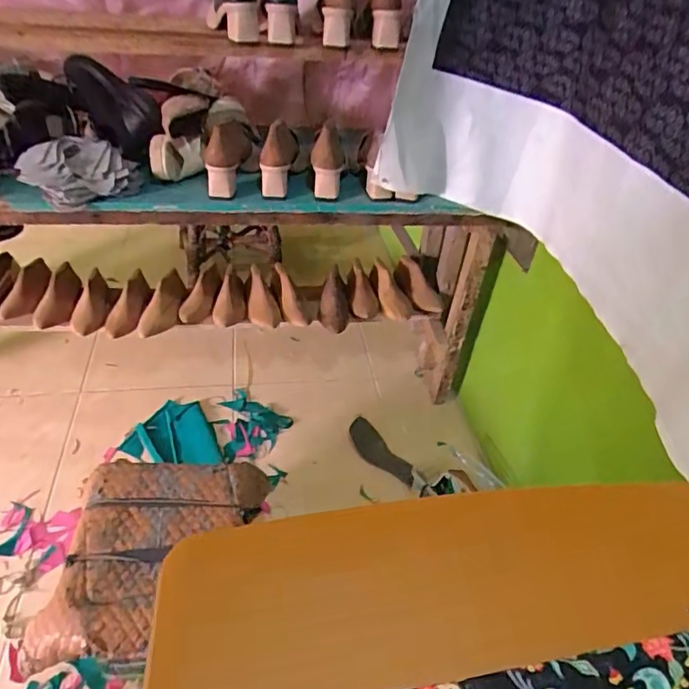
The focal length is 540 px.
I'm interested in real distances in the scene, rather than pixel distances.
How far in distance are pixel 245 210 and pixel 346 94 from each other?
1.488 ft

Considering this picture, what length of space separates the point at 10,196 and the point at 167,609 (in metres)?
0.85

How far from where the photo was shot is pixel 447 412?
1.47 m

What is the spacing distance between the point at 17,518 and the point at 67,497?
9.9cm

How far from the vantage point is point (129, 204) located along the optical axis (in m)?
1.00

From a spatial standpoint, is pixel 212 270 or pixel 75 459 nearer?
pixel 75 459

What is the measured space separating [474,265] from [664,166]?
0.52 metres

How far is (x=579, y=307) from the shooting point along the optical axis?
1.04 metres

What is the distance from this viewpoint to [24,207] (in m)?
0.95

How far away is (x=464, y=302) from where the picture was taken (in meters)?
1.27

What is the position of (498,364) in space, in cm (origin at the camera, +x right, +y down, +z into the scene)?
(36.9, 4.9, 129.4)

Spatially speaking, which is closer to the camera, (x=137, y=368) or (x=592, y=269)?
(x=592, y=269)

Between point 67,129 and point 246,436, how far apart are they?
2.598ft

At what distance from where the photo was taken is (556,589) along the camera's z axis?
1.312ft

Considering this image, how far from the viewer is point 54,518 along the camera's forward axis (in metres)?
1.15

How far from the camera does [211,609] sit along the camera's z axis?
39.8 cm

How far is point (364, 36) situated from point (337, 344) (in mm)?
790

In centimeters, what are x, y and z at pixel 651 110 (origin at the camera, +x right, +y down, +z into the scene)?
(41.1, -31.4, 72.7)

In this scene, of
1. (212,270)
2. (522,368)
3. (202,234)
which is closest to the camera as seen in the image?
(522,368)

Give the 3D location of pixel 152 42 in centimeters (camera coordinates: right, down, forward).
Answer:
(-33.4, -52.6, 94.3)

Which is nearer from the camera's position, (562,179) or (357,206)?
(562,179)

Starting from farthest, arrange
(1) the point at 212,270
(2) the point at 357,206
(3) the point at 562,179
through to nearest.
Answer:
(1) the point at 212,270, (2) the point at 357,206, (3) the point at 562,179

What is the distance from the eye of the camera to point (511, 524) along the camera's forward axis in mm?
409
